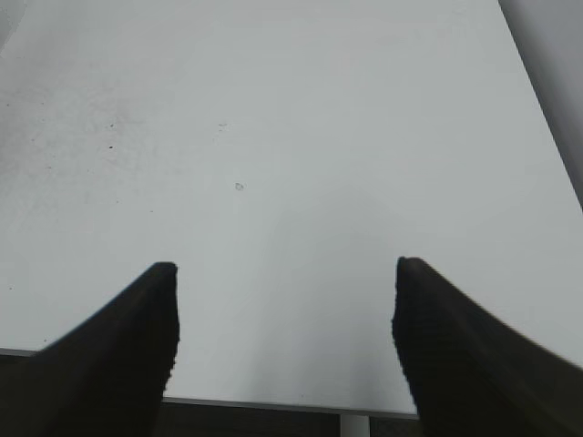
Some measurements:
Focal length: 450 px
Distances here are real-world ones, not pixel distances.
Straight-line distance, point (363, 108) to point (67, 89): 31.7 cm.
The real-world distance between point (539, 60) and point (538, 96) is approximately 5.0 cm.
The Euclidean distance from point (567, 399) to point (197, 257) measures 32.7 cm.
The scene depth at point (499, 167) is 43.6 cm.
Comparing how far point (567, 399) and point (363, 108) are from the camera, the nearer is point (567, 399).
